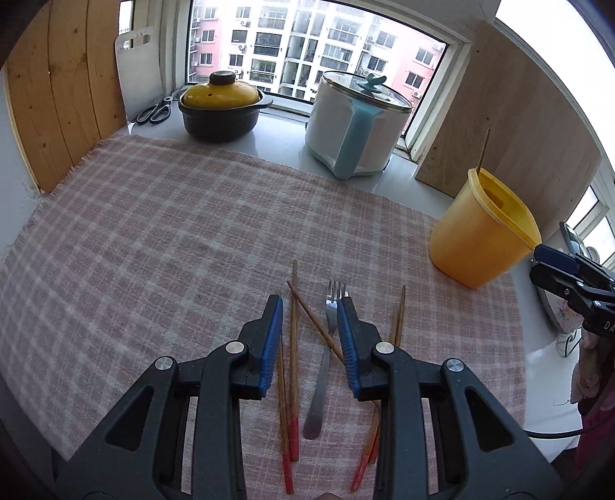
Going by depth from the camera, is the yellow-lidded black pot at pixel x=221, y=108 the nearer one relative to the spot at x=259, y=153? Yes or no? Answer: Yes.
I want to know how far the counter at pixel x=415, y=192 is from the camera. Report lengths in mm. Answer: 435 mm.
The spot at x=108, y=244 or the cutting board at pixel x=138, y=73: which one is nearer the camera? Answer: The spot at x=108, y=244.
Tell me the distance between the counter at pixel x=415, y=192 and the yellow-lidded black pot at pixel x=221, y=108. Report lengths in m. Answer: 0.395 m.
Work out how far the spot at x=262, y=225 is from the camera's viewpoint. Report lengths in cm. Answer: 29.8 cm.
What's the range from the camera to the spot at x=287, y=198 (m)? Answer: 0.336 m.
